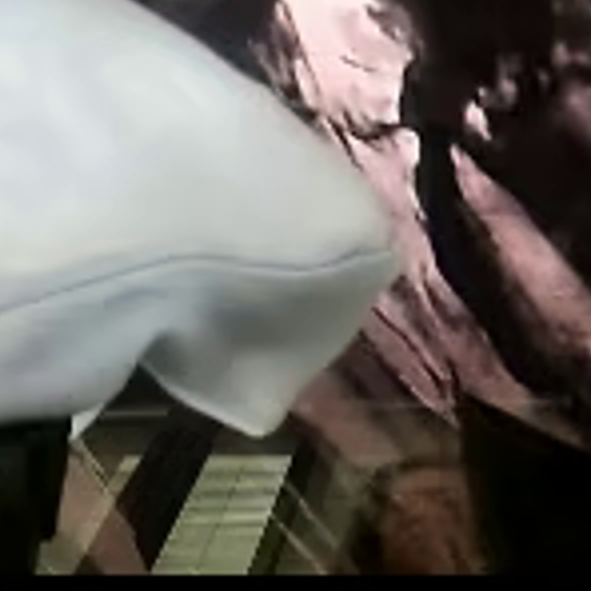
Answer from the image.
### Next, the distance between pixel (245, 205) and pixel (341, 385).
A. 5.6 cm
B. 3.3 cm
A

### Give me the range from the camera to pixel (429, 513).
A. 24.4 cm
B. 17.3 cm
A

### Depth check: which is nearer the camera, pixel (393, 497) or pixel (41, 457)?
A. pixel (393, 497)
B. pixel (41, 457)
B

